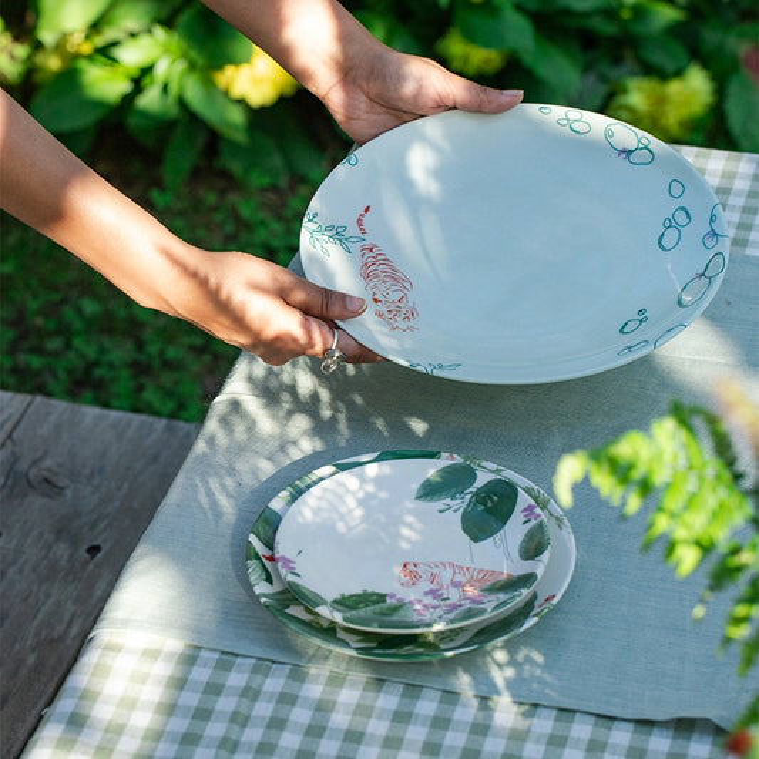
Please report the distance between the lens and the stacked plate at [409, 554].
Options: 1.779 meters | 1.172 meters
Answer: 1.172 meters
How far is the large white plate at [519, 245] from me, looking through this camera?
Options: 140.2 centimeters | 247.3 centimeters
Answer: 140.2 centimeters
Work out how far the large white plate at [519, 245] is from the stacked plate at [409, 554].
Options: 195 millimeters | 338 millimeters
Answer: 338 millimeters
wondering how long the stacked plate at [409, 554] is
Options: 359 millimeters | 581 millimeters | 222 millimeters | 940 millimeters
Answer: 222 millimeters
